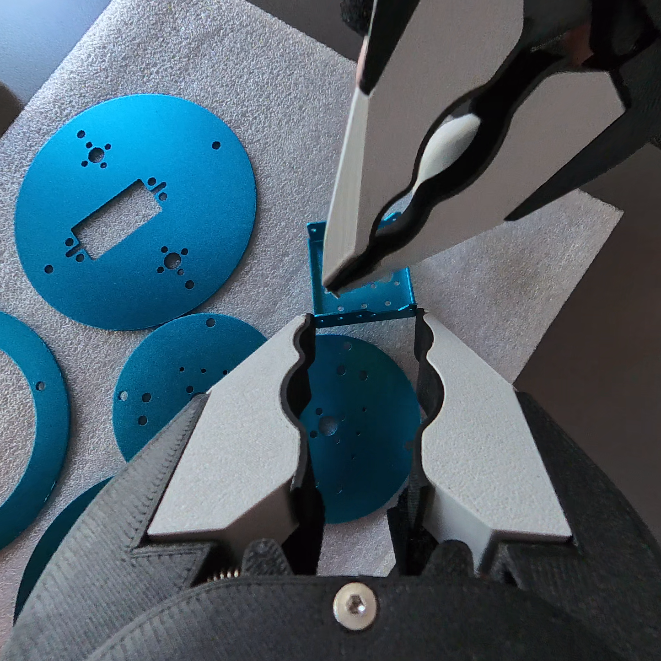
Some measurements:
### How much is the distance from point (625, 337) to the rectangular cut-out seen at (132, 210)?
about 23.6 centimetres

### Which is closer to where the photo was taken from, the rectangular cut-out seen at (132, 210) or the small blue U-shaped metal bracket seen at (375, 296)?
the small blue U-shaped metal bracket

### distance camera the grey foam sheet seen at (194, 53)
about 20.5 centimetres

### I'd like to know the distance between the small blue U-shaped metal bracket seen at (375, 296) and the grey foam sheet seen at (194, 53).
about 16.1 centimetres

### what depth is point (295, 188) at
about 18.3 centimetres

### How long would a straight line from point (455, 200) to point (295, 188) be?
about 9.3 centimetres

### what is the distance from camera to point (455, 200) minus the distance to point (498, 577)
about 5.4 centimetres

